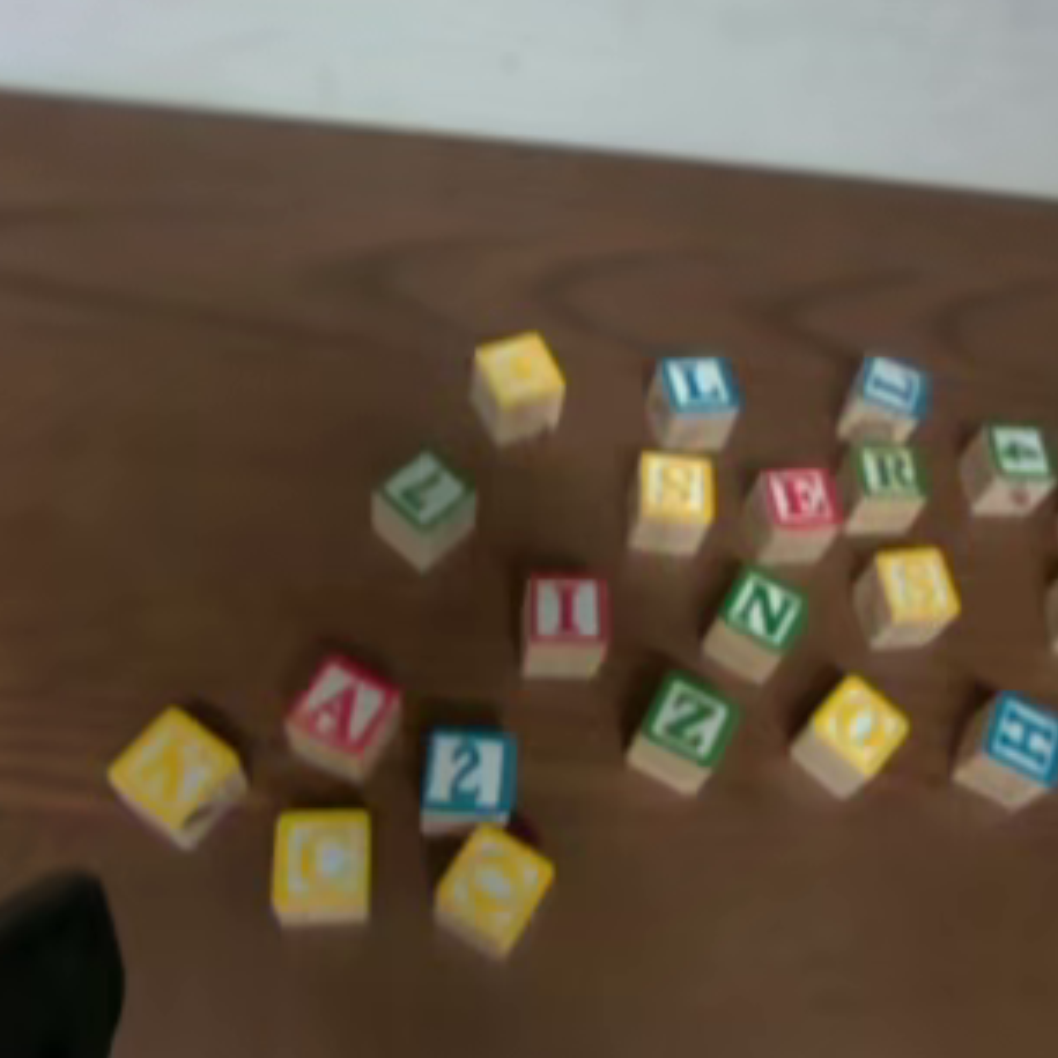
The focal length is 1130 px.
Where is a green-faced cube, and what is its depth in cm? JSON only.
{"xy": [421, 504], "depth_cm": 43.6}
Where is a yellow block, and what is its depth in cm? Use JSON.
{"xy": [320, 837], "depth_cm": 36.9}
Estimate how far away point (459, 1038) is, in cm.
37.6
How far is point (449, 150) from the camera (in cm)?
57.4
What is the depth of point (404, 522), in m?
0.436
